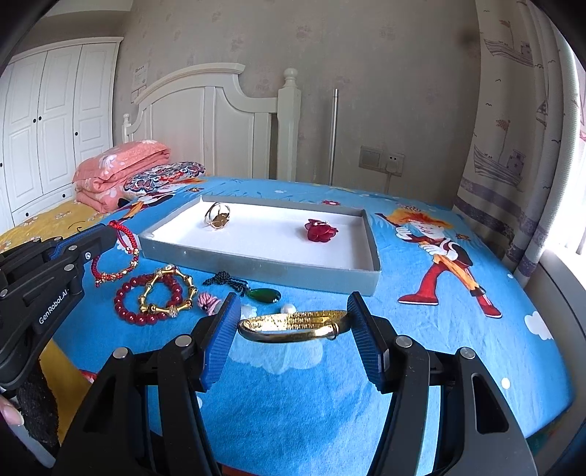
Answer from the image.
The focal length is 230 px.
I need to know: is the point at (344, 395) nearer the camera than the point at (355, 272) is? Yes
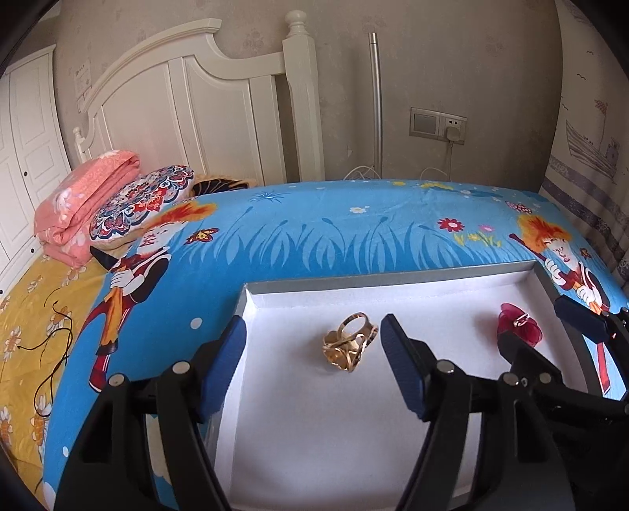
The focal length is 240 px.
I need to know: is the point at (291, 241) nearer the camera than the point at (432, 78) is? Yes
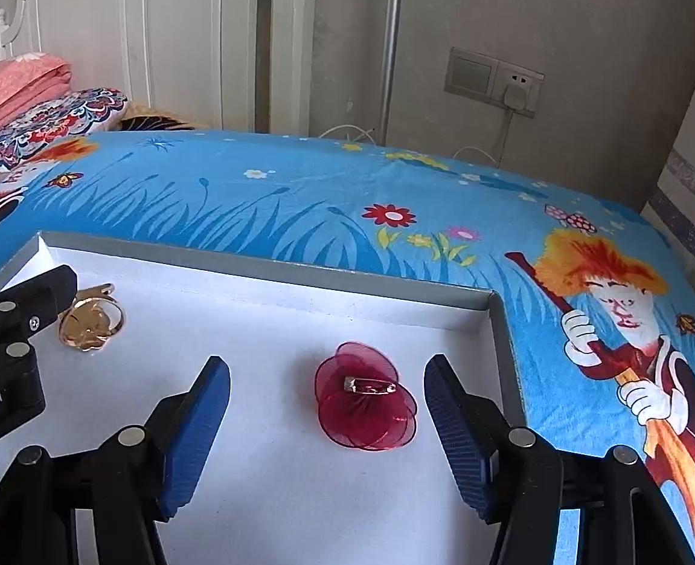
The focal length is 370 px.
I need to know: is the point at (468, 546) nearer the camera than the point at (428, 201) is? Yes
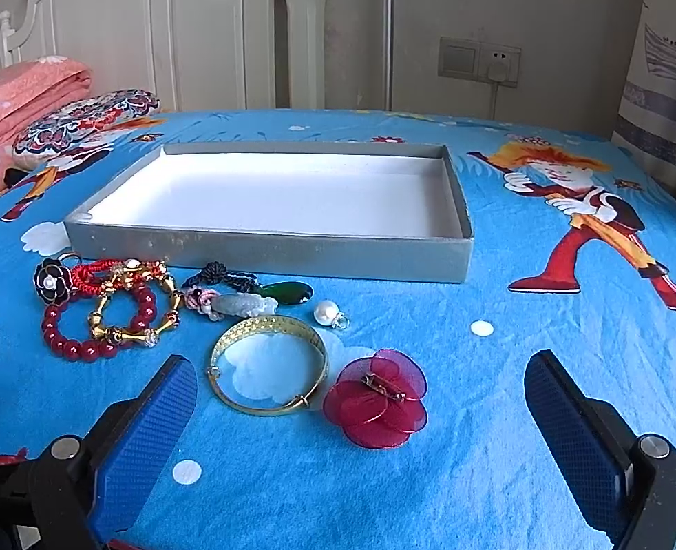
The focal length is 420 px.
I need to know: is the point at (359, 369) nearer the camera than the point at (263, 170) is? Yes
